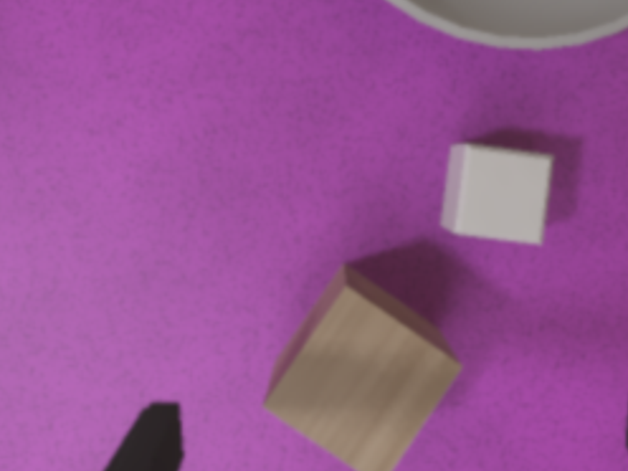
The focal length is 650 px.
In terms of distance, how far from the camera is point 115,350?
21.9 centimetres

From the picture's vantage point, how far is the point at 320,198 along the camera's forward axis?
0.694ft

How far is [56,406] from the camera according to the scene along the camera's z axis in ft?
0.73

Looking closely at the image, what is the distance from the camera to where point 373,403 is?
0.18 m

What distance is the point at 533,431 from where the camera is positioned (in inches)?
8.61

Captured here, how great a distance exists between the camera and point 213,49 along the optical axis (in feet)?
0.68

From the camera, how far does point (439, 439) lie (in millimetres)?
220

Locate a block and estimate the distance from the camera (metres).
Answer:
(360,376), 0.178 metres

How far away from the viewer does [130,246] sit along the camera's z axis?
21.5 centimetres
